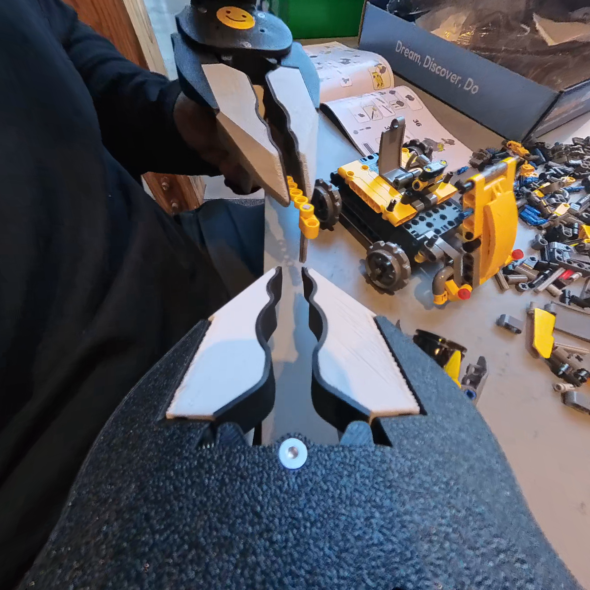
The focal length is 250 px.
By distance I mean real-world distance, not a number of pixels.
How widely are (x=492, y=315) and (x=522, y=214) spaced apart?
128mm

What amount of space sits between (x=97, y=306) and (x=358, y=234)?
0.673 ft

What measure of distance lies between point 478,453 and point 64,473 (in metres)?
0.180

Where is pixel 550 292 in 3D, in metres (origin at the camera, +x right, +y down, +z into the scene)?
(0.211, -0.002, 0.204)

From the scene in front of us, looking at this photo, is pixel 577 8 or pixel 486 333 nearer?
pixel 486 333

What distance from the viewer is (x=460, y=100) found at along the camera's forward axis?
33.7 cm

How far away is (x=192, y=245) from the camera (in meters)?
0.259

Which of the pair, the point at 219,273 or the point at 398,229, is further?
the point at 219,273

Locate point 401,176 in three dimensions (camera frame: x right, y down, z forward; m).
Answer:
(0.085, -0.095, 0.198)

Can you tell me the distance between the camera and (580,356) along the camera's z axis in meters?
0.178

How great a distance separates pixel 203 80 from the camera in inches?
5.71

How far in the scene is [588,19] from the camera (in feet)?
0.979

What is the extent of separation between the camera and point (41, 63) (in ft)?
0.457

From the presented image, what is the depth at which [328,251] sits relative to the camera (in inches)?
8.65

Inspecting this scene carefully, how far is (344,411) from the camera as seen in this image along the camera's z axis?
0.068m

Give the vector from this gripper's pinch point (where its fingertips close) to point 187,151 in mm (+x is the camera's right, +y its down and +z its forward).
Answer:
(-106, -128, 92)

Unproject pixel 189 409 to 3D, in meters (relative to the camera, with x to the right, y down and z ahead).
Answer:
(-0.027, 0.030, 0.064)

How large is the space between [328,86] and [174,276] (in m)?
0.332

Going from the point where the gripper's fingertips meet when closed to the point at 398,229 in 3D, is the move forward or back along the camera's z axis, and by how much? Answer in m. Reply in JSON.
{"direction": "forward", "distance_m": 0.045}

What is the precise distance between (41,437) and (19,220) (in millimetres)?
104

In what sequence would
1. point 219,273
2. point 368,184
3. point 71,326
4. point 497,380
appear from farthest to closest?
1. point 219,273
2. point 368,184
3. point 497,380
4. point 71,326

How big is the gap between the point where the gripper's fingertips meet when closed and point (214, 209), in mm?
265

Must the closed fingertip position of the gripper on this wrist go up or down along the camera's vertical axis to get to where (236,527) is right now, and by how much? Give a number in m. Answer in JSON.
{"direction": "down", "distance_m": 0.053}

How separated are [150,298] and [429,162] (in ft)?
0.737

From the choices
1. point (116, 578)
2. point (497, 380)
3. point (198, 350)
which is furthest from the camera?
point (497, 380)

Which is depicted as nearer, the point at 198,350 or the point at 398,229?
the point at 198,350

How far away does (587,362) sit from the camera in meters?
0.177
